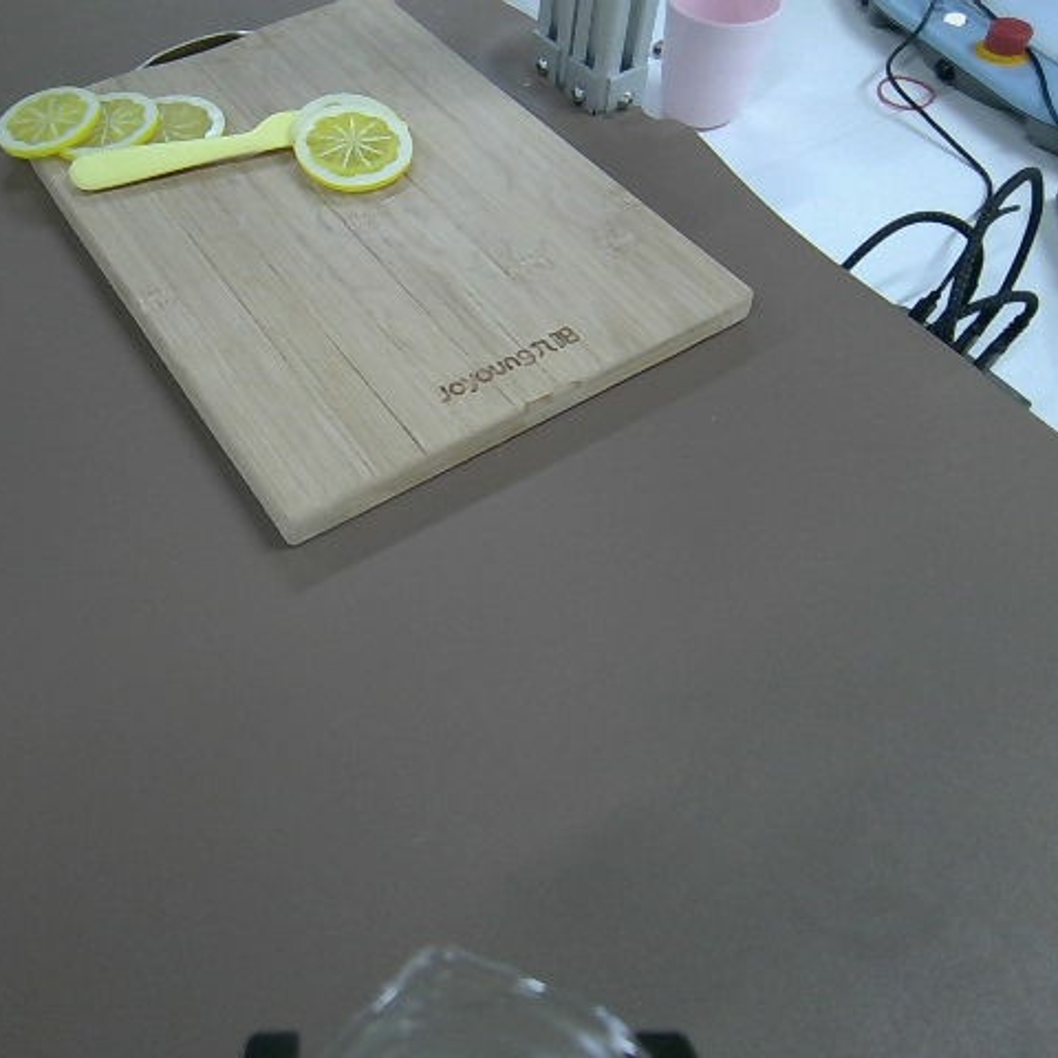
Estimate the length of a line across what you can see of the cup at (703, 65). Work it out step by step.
Real size ≈ 6.5 cm
Edge pixels: (662, 65), (759, 65)
Size in pixels = 759 - 662 = 97 px
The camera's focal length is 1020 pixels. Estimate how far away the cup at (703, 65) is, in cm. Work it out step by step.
Depth = focal length * real size / size in pixels = 1020 * 6.5 / 97 = 68.4 cm
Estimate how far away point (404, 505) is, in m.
0.413
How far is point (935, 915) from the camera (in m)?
0.315
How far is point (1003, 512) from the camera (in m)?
0.403
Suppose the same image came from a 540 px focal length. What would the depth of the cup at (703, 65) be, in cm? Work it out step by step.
Depth = focal length * real size / size in pixels = 540 * 6.5 / 97 = 36.2 cm
